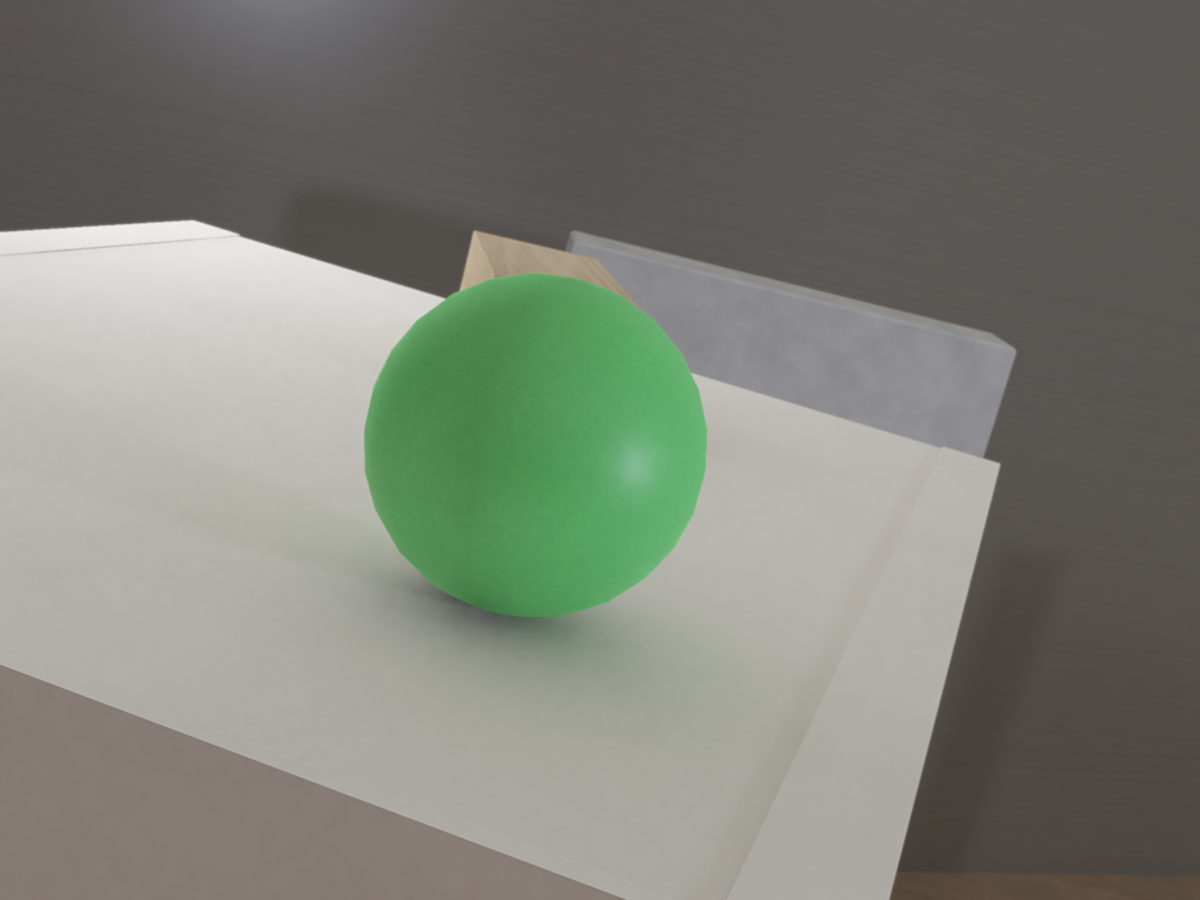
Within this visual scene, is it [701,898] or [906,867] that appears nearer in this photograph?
[701,898]

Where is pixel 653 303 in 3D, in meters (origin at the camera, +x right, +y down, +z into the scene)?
(0.073, -0.201, 2.311)

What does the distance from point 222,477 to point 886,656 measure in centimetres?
10.9

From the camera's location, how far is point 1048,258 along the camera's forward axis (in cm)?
368.2

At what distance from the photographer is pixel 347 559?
9.67 inches

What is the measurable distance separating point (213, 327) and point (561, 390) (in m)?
0.177

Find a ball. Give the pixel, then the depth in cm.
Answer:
(535, 445), 21.4 cm

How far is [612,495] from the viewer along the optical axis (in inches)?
8.54

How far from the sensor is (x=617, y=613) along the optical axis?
0.253 m

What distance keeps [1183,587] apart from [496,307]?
4.217 metres

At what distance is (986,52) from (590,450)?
3434 mm

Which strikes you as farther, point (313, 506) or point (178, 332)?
point (178, 332)

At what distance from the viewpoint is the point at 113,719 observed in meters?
0.181

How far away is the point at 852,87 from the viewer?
3357mm

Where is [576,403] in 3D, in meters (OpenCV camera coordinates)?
(-0.003, -0.006, 0.215)

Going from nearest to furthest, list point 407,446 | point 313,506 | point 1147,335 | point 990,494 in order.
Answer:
point 407,446
point 313,506
point 990,494
point 1147,335

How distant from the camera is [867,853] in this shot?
0.192m

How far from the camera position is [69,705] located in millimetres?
182
